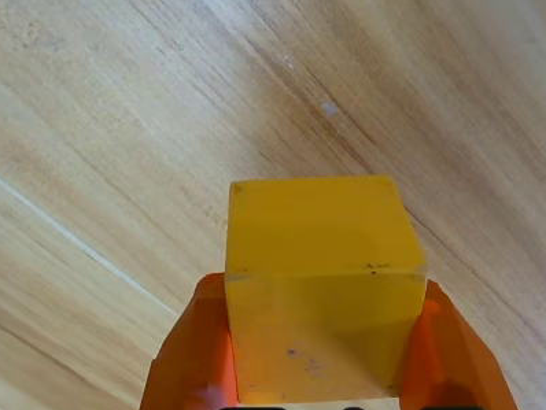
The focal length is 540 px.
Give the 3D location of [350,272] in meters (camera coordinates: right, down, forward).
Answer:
(0.016, 0.014, 0.109)

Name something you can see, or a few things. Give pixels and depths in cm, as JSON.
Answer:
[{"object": "yellow cube", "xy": [321, 280], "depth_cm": 10.9}]

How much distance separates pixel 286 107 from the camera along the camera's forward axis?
6.68 inches

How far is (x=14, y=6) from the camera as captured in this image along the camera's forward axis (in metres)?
0.161

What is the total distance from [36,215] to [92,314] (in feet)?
0.154

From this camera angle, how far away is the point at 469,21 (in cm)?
15.4

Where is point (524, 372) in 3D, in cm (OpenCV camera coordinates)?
(10.7, 7.1, 21.8)

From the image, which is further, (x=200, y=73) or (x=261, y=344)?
(x=200, y=73)

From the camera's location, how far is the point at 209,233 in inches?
7.63

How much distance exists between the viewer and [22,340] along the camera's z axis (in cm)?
22.6

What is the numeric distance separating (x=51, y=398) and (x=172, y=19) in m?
0.181

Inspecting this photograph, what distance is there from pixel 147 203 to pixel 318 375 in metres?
0.093

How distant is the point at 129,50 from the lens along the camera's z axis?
0.540 feet

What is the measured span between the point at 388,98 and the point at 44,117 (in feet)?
0.355

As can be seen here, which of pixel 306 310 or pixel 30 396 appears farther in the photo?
pixel 30 396

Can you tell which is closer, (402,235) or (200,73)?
(402,235)

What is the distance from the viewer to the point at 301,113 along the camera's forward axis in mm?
170

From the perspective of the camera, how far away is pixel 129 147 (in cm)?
18.0
